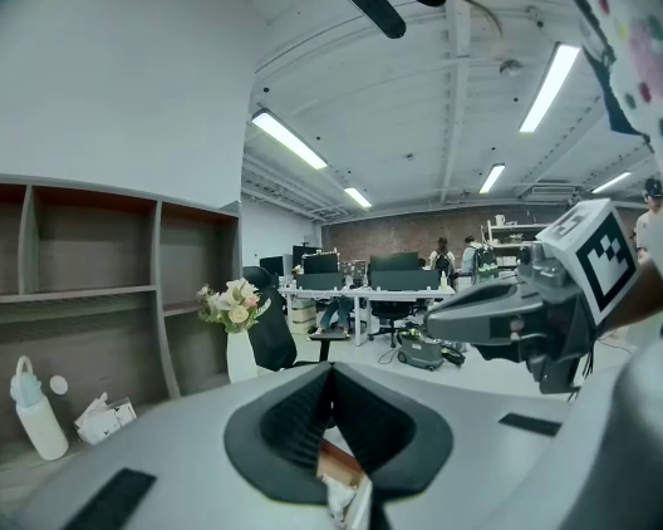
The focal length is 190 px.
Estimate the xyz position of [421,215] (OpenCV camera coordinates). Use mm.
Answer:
(2525, -1397, 4906)

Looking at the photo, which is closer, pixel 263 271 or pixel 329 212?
pixel 263 271

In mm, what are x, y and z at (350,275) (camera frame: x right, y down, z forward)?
(291, 160, 2775)

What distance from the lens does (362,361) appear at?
215.4 cm

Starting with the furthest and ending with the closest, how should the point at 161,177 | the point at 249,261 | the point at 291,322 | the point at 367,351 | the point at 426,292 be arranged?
the point at 249,261, the point at 291,322, the point at 367,351, the point at 426,292, the point at 161,177

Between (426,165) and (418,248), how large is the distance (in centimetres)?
234.6

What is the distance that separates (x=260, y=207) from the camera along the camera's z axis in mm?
4437

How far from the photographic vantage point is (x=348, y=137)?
96.20 inches

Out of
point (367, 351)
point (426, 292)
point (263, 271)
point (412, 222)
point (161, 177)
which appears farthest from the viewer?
point (412, 222)

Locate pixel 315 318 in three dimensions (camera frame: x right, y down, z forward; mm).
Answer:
(-305, 1048, 3565)

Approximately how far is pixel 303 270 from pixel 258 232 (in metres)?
1.952

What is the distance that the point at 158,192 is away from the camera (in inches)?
16.31

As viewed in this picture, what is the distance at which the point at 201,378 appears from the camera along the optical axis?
49.9 cm

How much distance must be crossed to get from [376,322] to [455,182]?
364.3 centimetres

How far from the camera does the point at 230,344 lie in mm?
398

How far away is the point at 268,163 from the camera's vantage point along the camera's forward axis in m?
2.891

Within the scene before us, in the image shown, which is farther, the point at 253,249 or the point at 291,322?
the point at 253,249

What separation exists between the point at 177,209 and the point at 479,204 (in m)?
6.006

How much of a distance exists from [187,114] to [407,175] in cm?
397.6

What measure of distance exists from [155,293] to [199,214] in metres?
0.264

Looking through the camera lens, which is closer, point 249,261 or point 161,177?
point 161,177

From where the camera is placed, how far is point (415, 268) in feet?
7.311

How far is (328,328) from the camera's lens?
3167mm
